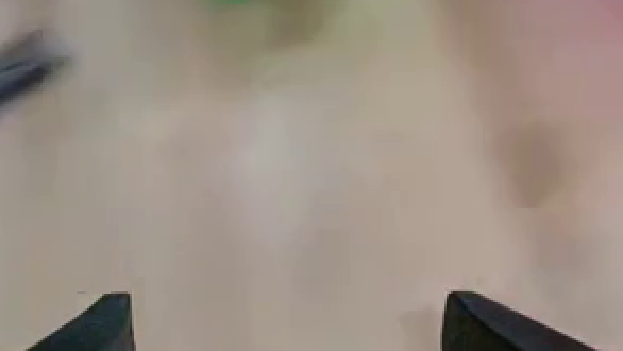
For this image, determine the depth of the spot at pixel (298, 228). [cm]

26.6 centimeters

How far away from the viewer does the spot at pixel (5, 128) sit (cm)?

29.4 centimeters

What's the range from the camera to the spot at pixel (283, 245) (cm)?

26.3 centimeters

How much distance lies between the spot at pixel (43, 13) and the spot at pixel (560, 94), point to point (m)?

0.237 meters

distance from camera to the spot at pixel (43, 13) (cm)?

32.8 centimeters

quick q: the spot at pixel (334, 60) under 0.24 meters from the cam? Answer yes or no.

no

